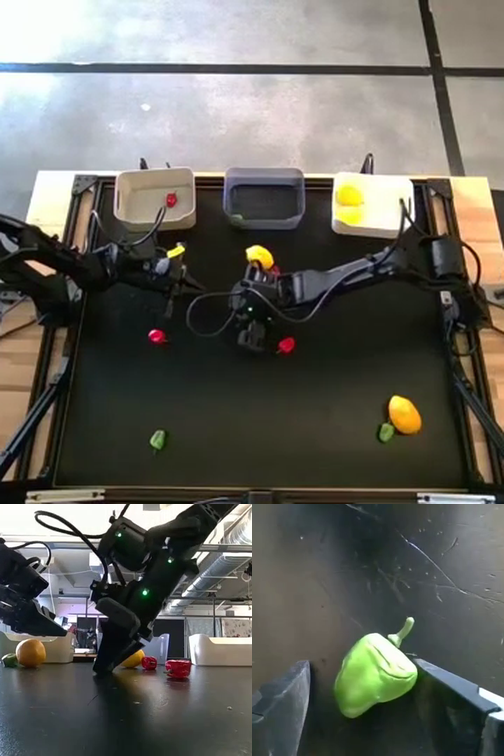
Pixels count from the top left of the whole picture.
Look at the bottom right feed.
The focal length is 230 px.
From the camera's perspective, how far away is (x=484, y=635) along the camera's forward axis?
12.2 cm

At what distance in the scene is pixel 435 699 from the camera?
0.284ft

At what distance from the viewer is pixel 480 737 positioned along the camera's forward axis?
0.066 meters

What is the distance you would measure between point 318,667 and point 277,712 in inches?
1.91

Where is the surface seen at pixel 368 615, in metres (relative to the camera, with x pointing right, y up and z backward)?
(-0.005, 0.007, -0.117)

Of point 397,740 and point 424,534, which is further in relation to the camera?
point 424,534

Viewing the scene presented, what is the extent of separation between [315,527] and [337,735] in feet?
0.361

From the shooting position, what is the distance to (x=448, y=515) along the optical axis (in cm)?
13.4

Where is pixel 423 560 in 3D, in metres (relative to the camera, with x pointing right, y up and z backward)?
(0.024, 0.037, -0.127)

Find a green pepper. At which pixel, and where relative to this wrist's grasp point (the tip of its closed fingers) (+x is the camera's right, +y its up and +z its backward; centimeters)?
[374,674], offset (0.5, 0.1, 1.6)

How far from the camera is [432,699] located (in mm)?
88

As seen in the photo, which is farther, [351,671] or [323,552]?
[323,552]

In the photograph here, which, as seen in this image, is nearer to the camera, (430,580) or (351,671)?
(351,671)

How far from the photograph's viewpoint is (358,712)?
0.095m

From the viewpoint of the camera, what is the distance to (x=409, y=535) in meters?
0.129

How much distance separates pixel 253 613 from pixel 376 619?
0.065 meters

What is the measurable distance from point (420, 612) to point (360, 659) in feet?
0.144

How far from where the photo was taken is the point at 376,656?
9.4 cm
